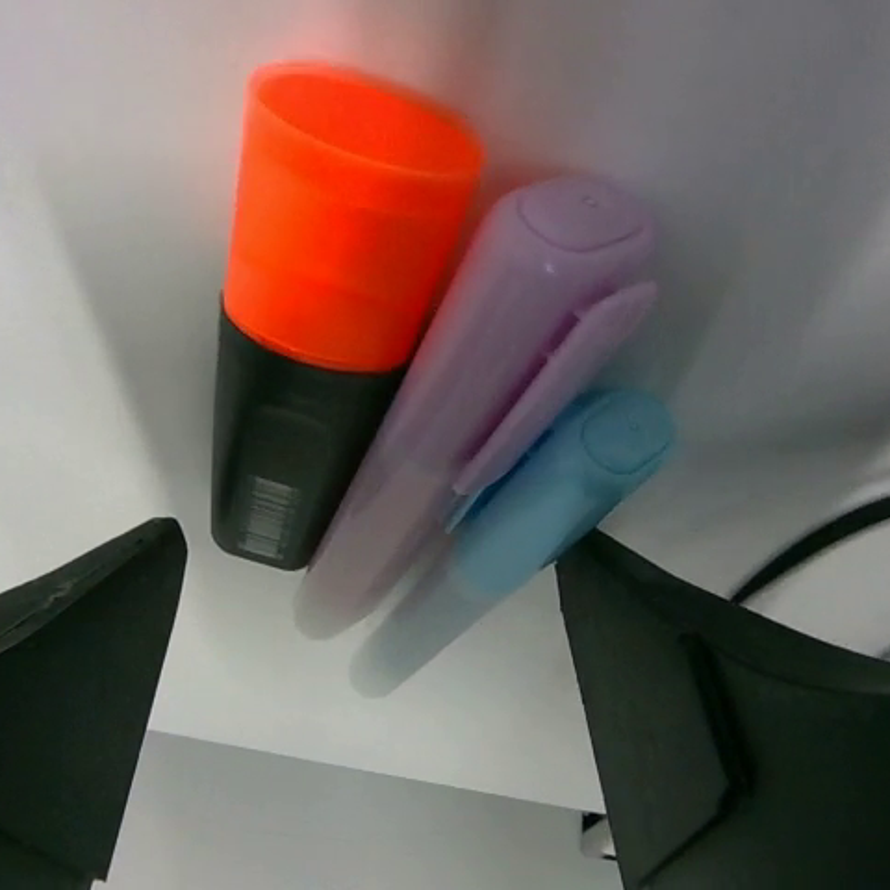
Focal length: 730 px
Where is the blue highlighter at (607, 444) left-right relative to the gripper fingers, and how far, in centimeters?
Looks like 3.5 centimeters to the right.
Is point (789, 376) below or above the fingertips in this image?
In the image, point (789, 376) is above the fingertips.
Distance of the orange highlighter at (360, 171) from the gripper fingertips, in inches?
roughly 3.5 inches
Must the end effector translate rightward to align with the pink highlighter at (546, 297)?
Yes.
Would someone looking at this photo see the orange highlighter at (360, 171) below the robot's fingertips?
No.
